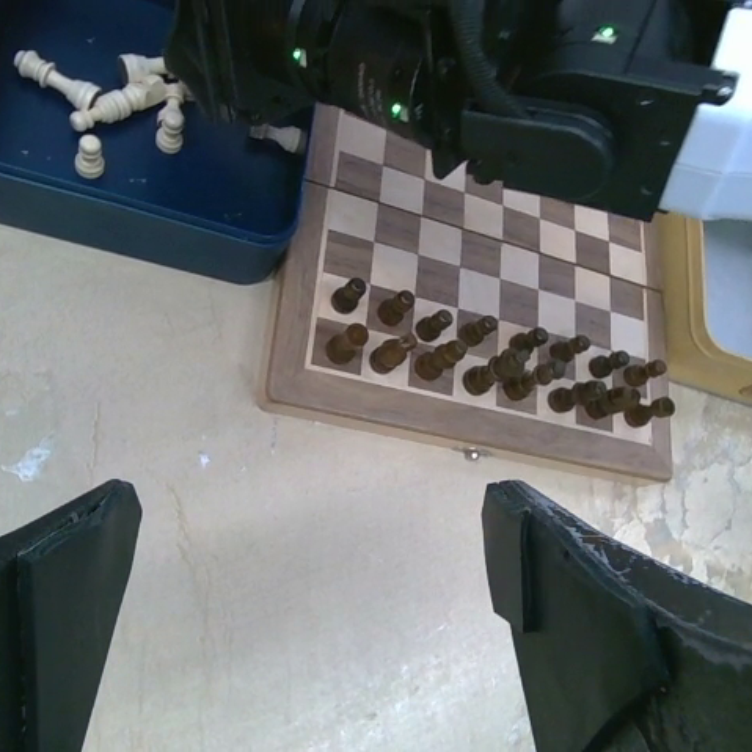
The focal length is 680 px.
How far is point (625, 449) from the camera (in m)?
0.455
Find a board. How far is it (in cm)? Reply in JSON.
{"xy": [512, 256], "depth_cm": 46.4}
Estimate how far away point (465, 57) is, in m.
0.231
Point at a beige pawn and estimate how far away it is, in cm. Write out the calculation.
Location: (36, 69)
Edges: (14, 57), (93, 100)
Size in pixels = sqrt((93 - 14)^2 + (100 - 57)^2) = 90 px
Actual size ≈ 5.0 cm
Distance = focal length * actual size / size in pixels = 680 * 5.0 / 90 = 37.8 cm
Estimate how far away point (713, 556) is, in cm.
48.9
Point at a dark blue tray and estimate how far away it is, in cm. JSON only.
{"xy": [142, 211], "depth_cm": 34.6}
